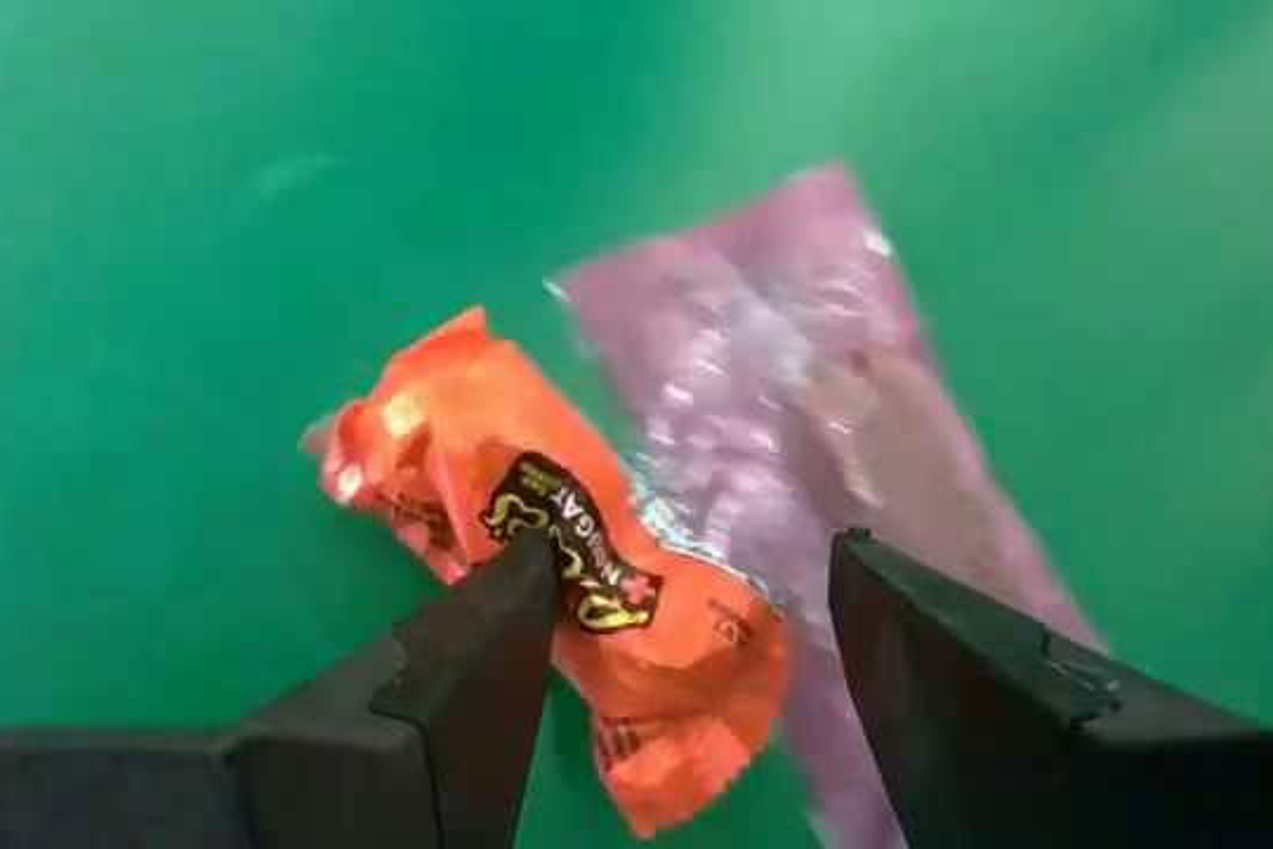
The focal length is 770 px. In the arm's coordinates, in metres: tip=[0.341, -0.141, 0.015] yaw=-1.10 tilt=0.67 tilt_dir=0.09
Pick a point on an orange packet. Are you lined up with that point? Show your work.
Orange packet: pixel (467, 456)
Where the gripper would land if it went straight down: (694, 564)
Error right in the picture ≈ -0.033 m
Error up in the picture ≈ 0.013 m
Picture right, in the arm's axes = (cos(yaw), sin(yaw)) = (cos(-1.10), sin(-1.10)) = (0.454, -0.891)
Picture up, in the arm's axes = (-sin(yaw), cos(yaw)) = (0.891, 0.454)
Move = error right * picture right + error up * picture up = -0.033 * (0.454, -0.891) + 0.013 * (0.891, 0.454) = (-0.003, 0.035) m
Goal = tip + move = (0.341, -0.141) + (-0.003, 0.035) = (0.338, -0.106) m
Length of the move = sqrt((-0.003)^2 + 0.035^2) = 0.035 m
Lined up (within 0.02 m)? 0.035 >= 0.02, so no
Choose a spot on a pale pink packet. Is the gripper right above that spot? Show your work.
Pale pink packet: pixel (750, 328)
Where the gripper would land if it went straight down: (694, 564)
Error right in the picture ≈ 0.020 m
Error up in the picture ≈ 0.046 m
Picture right, in the arm's axes = (cos(yaw), sin(yaw)) = (cos(-1.10), sin(-1.10)) = (0.454, -0.891)
Picture up, in the arm's axes = (-sin(yaw), cos(yaw)) = (0.891, 0.454)
Move = error right * picture right + error up * picture up = 0.020 * (0.454, -0.891) + 0.046 * (0.891, 0.454) = (0.050, 0.003) m
Goal = tip + move = (0.341, -0.141) + (0.050, 0.003) = (0.391, -0.138) m
Length of the move = sqrt(0.050^2 + 0.003^2) = 0.050 m
Lined up (within 0.02 m)? 0.050 >= 0.02, so no
